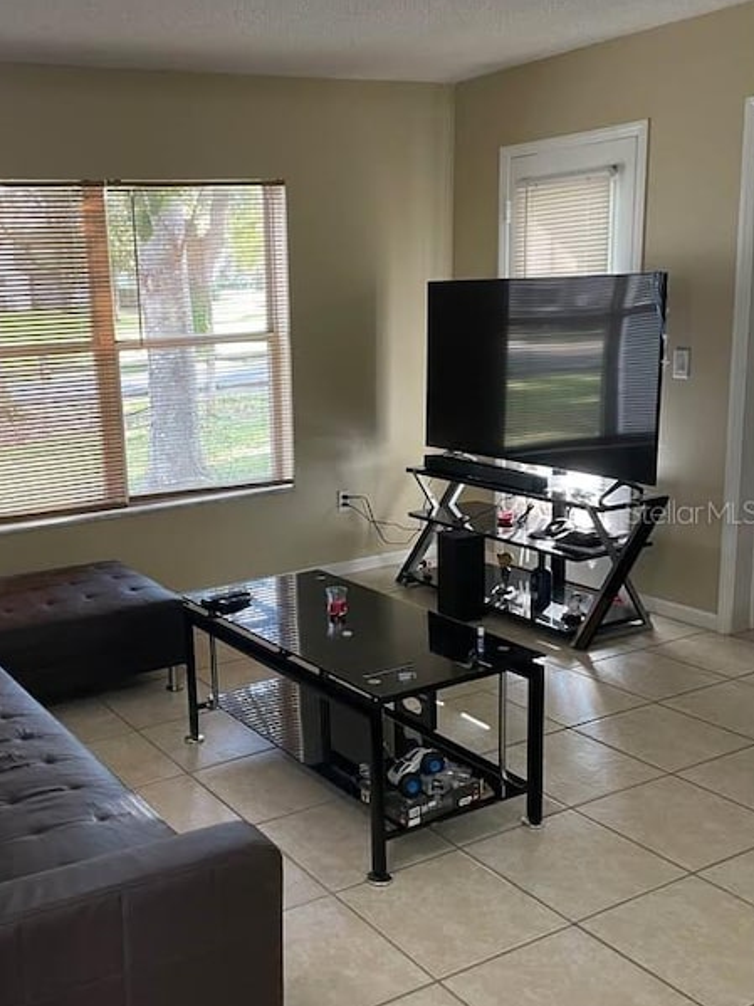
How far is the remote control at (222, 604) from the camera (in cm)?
357.2
